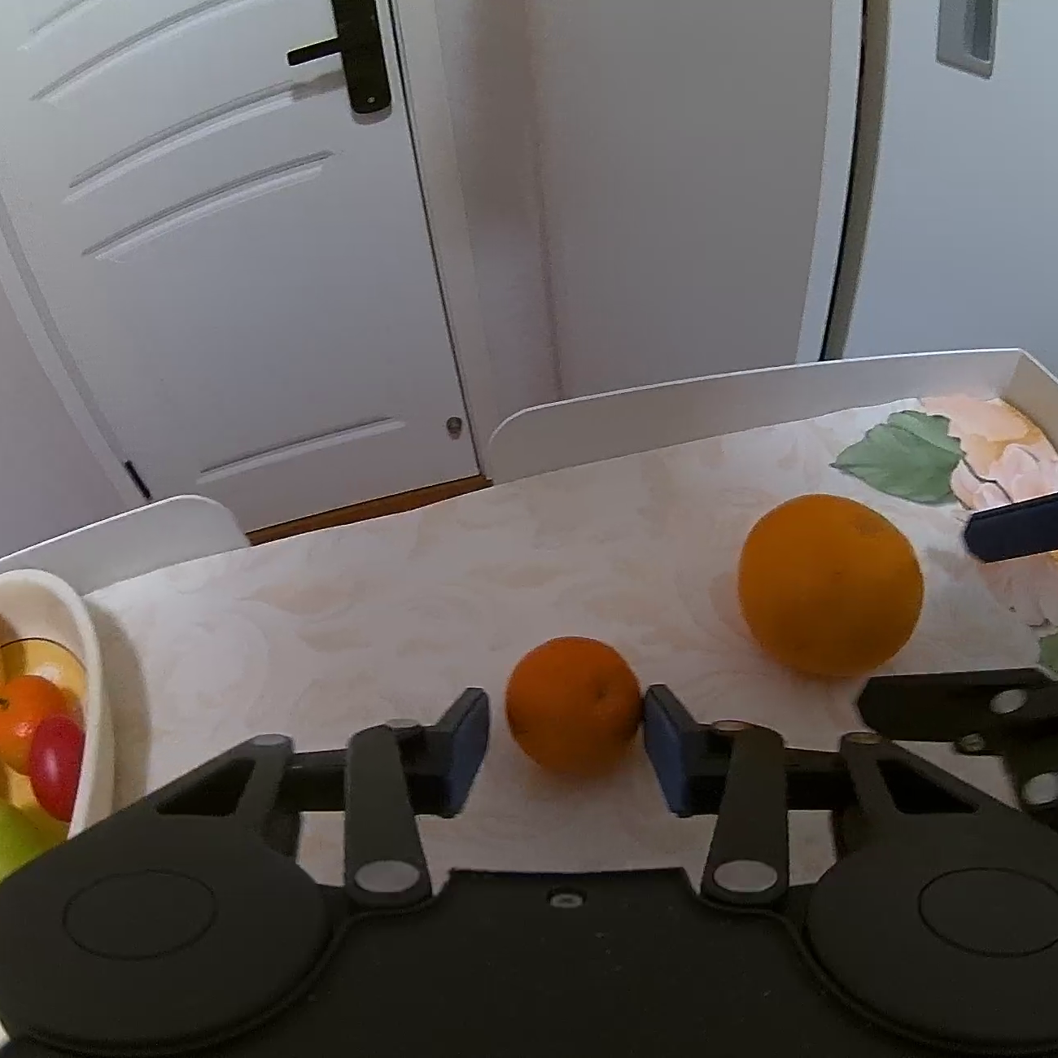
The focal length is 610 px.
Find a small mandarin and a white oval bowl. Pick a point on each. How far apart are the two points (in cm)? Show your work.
Small mandarin: at (573, 701), depth ≈ 14.4 cm
White oval bowl: at (90, 666), depth ≈ 15.6 cm
Gap across the image ≈ 16.2 cm
Depth gap = 15.6 − 14.4 = 1.2 cm
Total distance = √(gap across the image² + depth gap²) = √(16.2² + 1.2²) = 16.2 cm
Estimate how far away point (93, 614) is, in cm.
20.7
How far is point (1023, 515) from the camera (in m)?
0.160
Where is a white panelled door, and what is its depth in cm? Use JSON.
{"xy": [249, 243], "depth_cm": 82.5}
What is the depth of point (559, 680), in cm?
14.7
